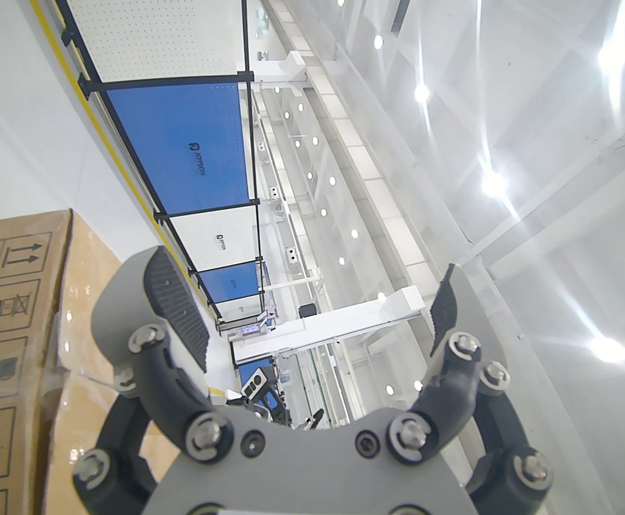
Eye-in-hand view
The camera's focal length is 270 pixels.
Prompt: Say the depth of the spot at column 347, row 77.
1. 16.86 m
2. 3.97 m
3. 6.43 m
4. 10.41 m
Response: 4

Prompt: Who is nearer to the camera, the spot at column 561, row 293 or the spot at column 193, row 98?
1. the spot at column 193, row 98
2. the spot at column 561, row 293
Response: 1

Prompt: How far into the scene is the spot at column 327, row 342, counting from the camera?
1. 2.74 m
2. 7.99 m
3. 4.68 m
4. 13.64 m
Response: 2

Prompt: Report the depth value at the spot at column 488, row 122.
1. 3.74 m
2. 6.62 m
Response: 2

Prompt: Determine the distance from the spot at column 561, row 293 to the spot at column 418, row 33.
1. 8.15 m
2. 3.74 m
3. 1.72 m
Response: 1

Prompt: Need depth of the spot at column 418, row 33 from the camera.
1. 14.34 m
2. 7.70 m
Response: 2

